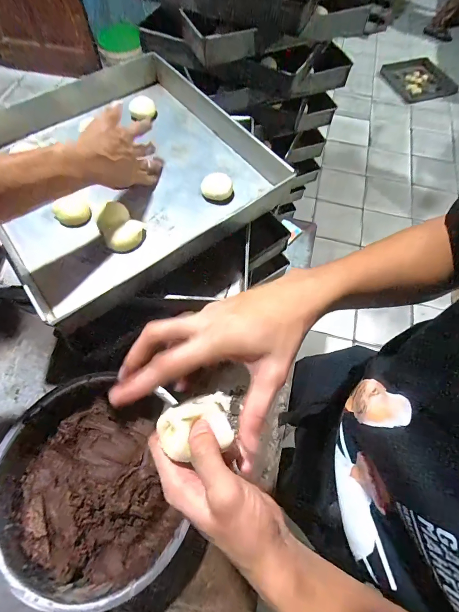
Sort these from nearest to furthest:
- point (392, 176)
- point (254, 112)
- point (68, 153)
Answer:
1. point (68, 153)
2. point (254, 112)
3. point (392, 176)

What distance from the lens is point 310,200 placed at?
2090 mm

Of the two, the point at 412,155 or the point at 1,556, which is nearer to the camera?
the point at 1,556

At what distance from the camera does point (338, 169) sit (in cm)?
222.0

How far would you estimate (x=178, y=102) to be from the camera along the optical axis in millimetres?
700

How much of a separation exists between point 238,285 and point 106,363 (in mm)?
287

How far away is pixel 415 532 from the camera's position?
23.3cm

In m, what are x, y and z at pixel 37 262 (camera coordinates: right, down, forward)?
(-0.347, -0.079, 0.564)

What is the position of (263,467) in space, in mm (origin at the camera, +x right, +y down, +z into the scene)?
(72, 342, 658)

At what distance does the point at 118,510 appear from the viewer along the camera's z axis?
0.52m

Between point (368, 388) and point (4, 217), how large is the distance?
0.48 meters

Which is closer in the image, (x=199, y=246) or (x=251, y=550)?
(x=251, y=550)

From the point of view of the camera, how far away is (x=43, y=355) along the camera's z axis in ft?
2.44

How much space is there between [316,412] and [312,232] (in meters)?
0.54

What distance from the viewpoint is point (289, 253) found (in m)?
0.91

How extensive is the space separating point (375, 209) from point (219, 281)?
1.95 m

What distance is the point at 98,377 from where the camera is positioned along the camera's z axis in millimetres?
598

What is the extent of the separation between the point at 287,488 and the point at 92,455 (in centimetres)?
39.5

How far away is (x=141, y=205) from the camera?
1.958 feet

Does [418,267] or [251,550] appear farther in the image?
[418,267]

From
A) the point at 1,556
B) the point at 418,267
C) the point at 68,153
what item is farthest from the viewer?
the point at 1,556

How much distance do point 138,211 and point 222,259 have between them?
7.78 inches

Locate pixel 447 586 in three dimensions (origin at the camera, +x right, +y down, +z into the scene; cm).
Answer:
(14.7, 18.9, 21.0)
